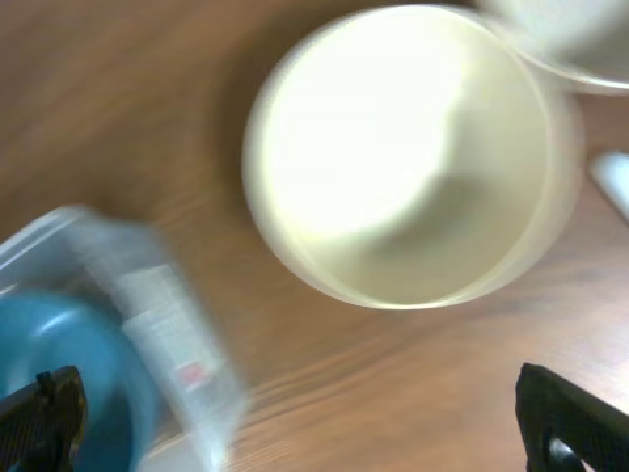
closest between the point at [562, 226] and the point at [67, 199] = The point at [562, 226].
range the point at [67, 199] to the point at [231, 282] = 6.1 in.
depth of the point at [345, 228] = 12.2 in.
